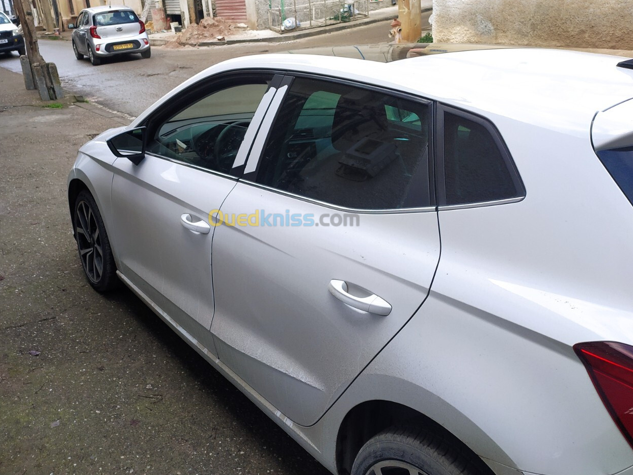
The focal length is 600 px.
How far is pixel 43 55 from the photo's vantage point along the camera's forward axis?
22437 millimetres

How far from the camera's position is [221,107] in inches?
118

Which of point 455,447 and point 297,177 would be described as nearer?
point 455,447

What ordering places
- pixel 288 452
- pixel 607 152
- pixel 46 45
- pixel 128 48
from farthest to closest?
pixel 46 45
pixel 128 48
pixel 288 452
pixel 607 152

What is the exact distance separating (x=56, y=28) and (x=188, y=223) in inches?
1765

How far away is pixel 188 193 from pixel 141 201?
19.2 inches

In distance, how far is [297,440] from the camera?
223 centimetres

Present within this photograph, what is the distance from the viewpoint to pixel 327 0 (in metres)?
23.1

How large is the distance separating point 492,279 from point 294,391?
91 cm

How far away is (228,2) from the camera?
23508 millimetres

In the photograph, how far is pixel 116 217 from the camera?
330 centimetres

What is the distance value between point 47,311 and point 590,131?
131 inches

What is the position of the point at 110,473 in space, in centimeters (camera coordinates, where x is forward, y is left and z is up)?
(249, 86, -98)

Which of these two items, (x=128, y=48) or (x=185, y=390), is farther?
(x=128, y=48)

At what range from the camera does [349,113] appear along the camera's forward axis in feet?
7.02

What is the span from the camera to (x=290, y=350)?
2.12 m

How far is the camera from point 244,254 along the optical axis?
88.6 inches

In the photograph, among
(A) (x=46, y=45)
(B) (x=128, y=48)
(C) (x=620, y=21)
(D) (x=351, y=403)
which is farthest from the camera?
(A) (x=46, y=45)

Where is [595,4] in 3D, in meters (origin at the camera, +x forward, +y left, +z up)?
(9.77, -4.45, 3.73)

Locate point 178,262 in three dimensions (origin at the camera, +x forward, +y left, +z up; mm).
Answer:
(2725, 631, -112)

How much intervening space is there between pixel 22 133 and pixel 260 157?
7811 millimetres

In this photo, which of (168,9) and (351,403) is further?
(168,9)

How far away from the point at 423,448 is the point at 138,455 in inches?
57.1
